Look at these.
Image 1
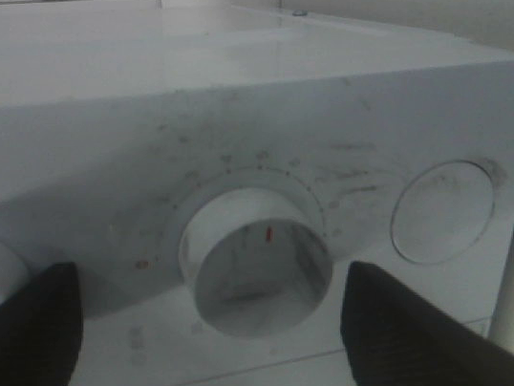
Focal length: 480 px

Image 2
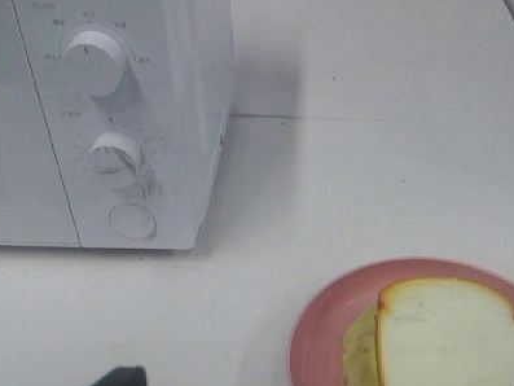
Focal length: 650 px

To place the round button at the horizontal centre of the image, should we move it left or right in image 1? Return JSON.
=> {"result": "left"}
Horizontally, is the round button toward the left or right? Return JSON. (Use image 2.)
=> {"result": "left"}
